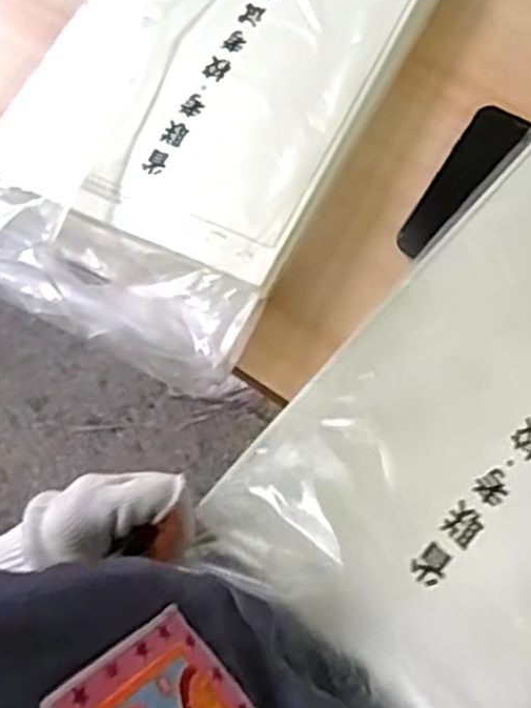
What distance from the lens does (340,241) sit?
62.6 centimetres

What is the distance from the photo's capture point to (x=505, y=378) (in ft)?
1.581

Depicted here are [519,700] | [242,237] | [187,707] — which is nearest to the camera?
[187,707]

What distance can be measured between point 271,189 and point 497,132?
0.628ft

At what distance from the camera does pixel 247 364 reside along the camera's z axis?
611 mm

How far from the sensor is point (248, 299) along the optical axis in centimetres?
59.2

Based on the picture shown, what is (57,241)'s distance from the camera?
63.6 centimetres

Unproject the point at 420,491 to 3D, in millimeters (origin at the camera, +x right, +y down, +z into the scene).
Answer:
(88, 77, 446)

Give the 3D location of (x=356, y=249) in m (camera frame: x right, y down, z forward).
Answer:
(0.074, -0.084, 0.620)

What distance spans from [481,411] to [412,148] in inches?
10.28

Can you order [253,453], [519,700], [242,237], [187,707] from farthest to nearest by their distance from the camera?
[242,237] > [253,453] > [519,700] > [187,707]

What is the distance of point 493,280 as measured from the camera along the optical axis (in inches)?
20.69

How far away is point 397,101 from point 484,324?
0.239m

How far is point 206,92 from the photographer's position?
0.653 meters

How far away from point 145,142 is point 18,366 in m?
1.011

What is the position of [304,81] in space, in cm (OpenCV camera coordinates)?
(3.2, -22.6, 63.6)

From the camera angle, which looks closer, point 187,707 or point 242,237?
point 187,707

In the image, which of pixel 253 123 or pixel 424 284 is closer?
pixel 424 284

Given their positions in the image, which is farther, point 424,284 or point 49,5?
point 49,5

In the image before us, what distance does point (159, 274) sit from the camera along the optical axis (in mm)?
615

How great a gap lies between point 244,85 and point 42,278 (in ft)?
0.734

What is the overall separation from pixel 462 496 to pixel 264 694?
0.157m

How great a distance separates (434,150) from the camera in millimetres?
629
